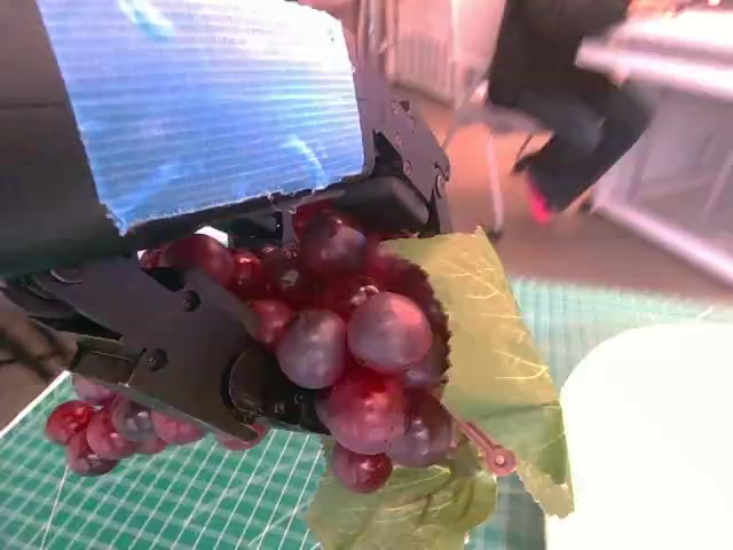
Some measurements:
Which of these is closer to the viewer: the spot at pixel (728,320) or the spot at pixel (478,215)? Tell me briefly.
Should be the spot at pixel (728,320).

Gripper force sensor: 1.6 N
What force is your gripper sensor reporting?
My gripper force sensor is reporting 1.6 N.

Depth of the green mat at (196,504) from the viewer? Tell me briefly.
Around 22.6 cm.

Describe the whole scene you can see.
A black gripper with a blue patch on top is at a bunch of dark red grapes, with more grapes lying behind it on a green mat marked with a white grid. A yellowish-green leaf-like piece is beside the fruit, and part of a white rounded object is on the right. The background is blurred, with a brownish floor, a dark shape and white furniture.

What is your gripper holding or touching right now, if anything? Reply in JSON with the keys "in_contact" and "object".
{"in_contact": true, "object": "bunch of red grapes"}

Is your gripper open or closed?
My gripper is partly open, with its jaws around the fruit.

